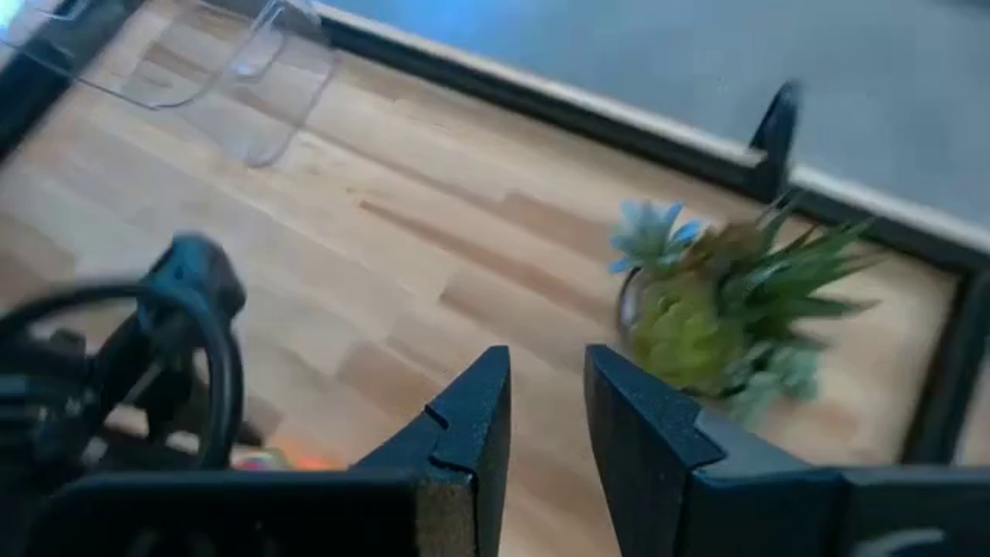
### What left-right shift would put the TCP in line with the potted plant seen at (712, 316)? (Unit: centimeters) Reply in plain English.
Relative to the jaws, the side-to-side position of the potted plant seen at (712, 316) is 10.9 cm right.

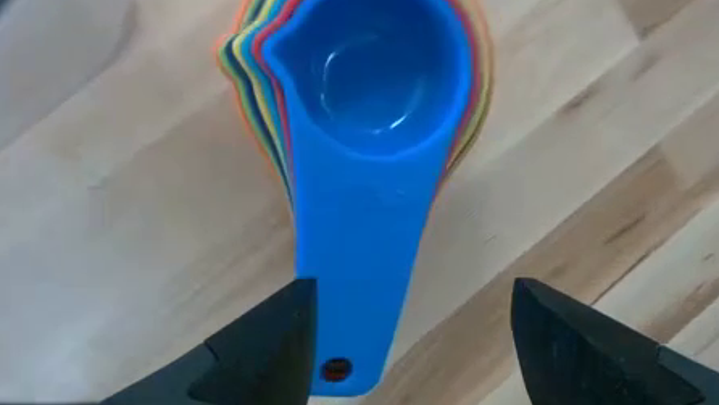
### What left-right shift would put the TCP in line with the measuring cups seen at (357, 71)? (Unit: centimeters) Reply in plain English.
Relative to the jaws, the side-to-side position of the measuring cups seen at (357, 71) is 1.5 cm left.

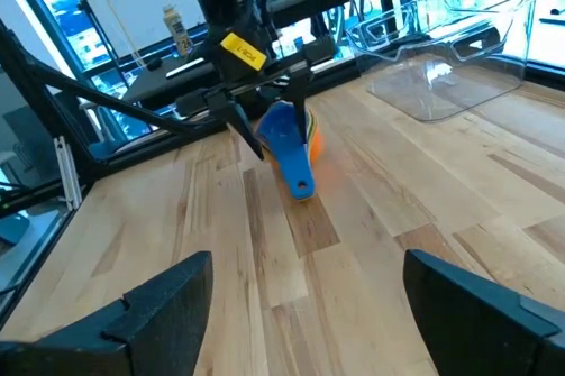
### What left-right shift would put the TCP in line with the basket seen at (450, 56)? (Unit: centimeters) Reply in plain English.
Relative to the jaws, the side-to-side position of the basket seen at (450, 56) is 20.3 cm right.

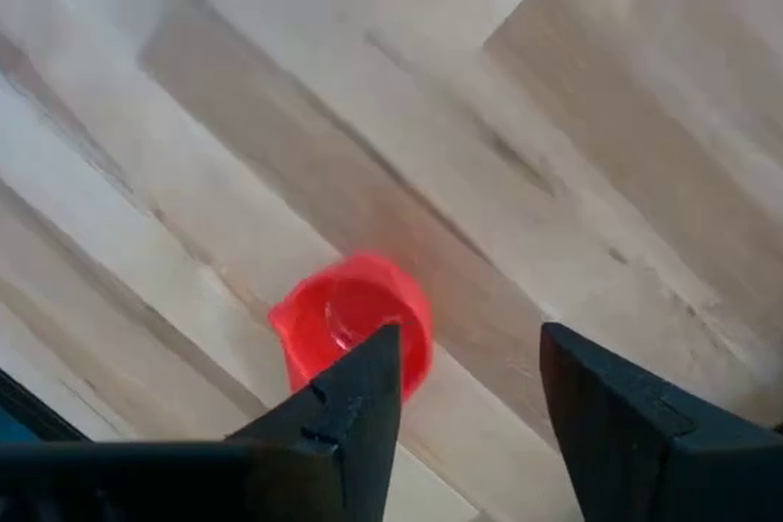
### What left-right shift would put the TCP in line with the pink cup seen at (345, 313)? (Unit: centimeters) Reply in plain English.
Relative to the jaws, the side-to-side position of the pink cup seen at (345, 313) is 4.7 cm left.

